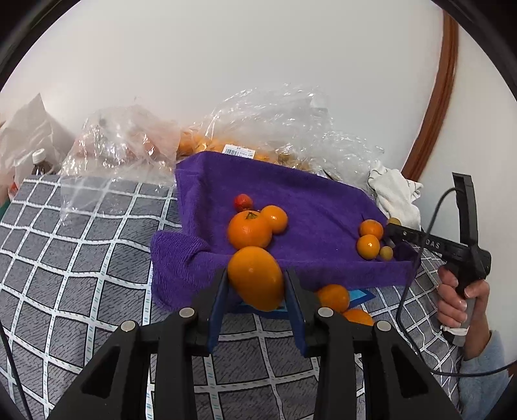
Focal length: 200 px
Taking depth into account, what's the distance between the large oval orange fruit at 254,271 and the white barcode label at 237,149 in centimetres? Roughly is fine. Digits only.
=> 29
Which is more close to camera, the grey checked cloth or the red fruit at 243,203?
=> grey checked cloth
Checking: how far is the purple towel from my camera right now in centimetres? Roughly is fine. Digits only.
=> 30
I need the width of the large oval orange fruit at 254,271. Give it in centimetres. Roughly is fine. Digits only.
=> 3
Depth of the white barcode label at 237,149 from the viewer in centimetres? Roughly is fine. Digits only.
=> 34
